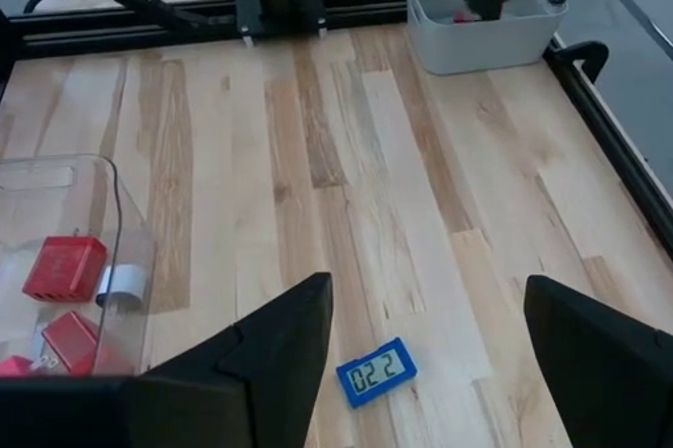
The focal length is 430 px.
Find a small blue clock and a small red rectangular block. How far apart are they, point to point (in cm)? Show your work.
Small blue clock: pixel (376, 373), depth ≈ 36.4 cm
Small red rectangular block: pixel (66, 269), depth ≈ 38.4 cm
Gap in the image plane ≈ 29.3 cm
Depth gap = 38.4 − 36.4 = 2.0 cm
Straight-line distance = √(gap in the image plane² + depth gap²) = √(29.3² + 2.0²) = 29.4 cm
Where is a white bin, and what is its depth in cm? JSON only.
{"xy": [473, 45], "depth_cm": 55.9}
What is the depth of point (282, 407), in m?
0.072
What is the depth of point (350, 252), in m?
0.441
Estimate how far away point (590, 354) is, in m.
0.078
